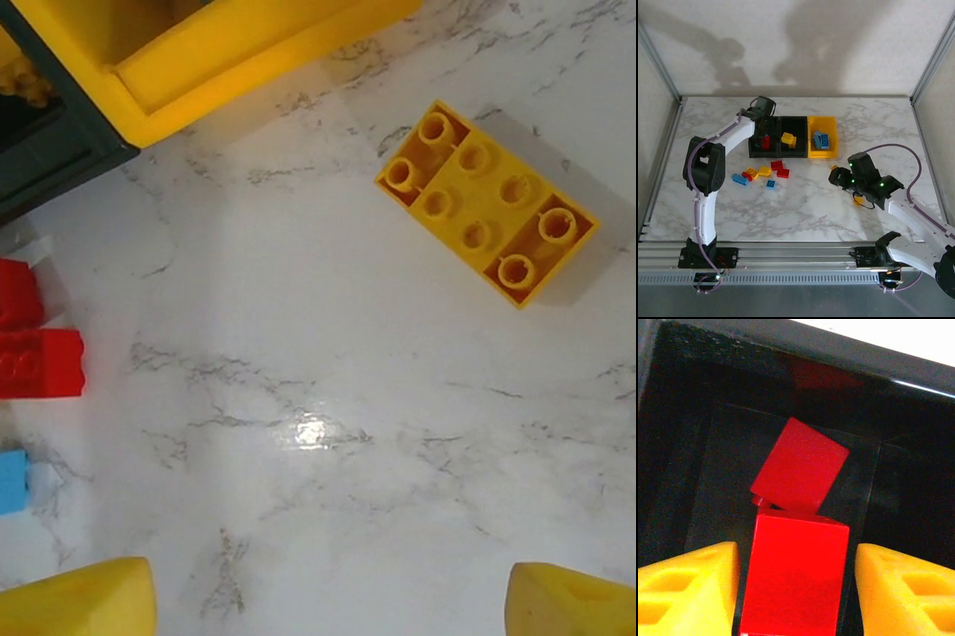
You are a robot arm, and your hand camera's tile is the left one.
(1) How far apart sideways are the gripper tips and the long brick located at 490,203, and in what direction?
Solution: Close to 4.5 cm to the right.
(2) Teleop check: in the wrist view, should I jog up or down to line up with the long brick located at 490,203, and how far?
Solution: 4.3 cm up in the tool frame.
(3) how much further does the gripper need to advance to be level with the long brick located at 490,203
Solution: Around 10.5 cm to go.
